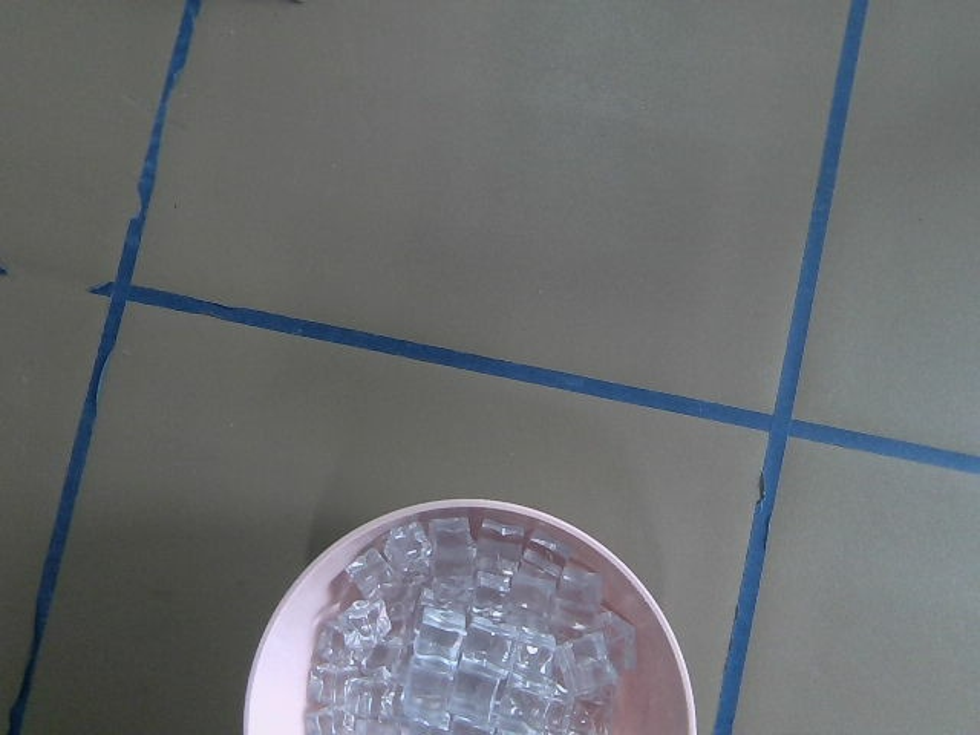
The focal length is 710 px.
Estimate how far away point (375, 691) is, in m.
0.363
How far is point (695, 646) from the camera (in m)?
0.407
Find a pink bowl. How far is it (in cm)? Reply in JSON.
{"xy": [654, 703], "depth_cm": 34.5}
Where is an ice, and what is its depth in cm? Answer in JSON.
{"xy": [406, 547], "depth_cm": 36.4}
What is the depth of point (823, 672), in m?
0.404
